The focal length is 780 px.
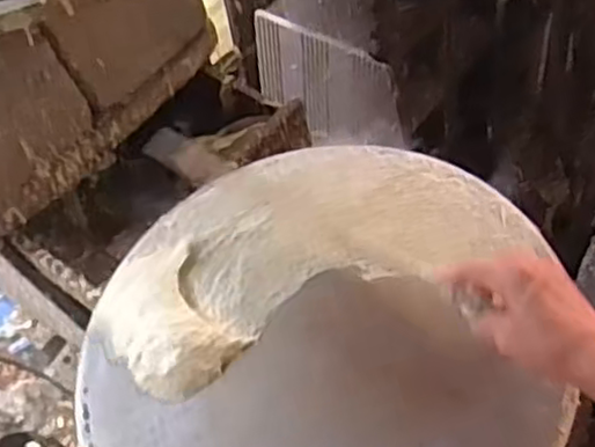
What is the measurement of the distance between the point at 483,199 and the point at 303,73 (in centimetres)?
71.6

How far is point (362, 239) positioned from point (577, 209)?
0.754m

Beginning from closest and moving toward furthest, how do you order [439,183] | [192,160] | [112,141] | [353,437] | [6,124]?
[353,437], [439,183], [192,160], [6,124], [112,141]

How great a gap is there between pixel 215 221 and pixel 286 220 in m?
0.062

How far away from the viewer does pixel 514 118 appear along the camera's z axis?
1591 millimetres

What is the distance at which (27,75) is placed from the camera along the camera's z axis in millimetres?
838

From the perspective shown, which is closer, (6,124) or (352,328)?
(352,328)

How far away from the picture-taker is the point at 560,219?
127.3cm

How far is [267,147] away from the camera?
940 millimetres

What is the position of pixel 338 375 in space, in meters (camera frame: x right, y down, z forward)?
(0.032, 0.113, 0.576)

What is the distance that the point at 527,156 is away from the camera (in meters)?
1.268

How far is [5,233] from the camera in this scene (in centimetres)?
89.5

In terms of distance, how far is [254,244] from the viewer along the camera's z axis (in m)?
0.649

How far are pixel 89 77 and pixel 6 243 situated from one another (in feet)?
0.697

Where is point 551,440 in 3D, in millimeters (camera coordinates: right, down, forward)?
(176, 151, 520)

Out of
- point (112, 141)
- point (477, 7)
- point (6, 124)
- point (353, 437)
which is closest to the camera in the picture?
point (353, 437)

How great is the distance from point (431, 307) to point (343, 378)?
0.084 meters

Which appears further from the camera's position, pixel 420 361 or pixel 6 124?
pixel 6 124

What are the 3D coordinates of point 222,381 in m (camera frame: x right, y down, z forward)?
(-0.053, 0.117, 0.587)

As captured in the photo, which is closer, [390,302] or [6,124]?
[390,302]

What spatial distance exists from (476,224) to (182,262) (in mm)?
241

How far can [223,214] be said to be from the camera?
2.219ft

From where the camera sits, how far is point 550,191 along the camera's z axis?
4.133ft
